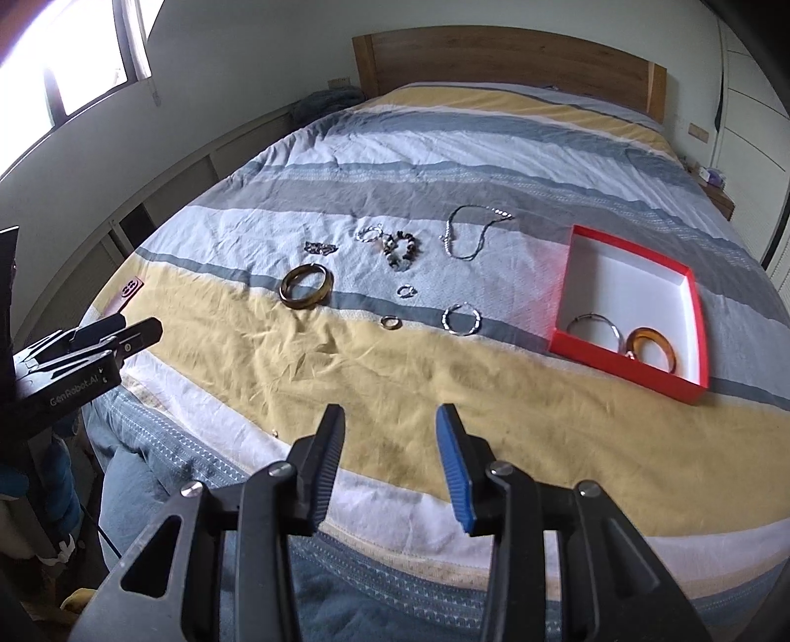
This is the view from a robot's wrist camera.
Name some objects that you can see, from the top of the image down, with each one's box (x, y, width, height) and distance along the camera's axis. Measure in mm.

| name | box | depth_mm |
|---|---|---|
| brown bangle | [279, 263, 54, 46] | 377 |
| silver ring | [396, 283, 22, 16] | 365 |
| silver ring | [380, 316, 22, 14] | 337 |

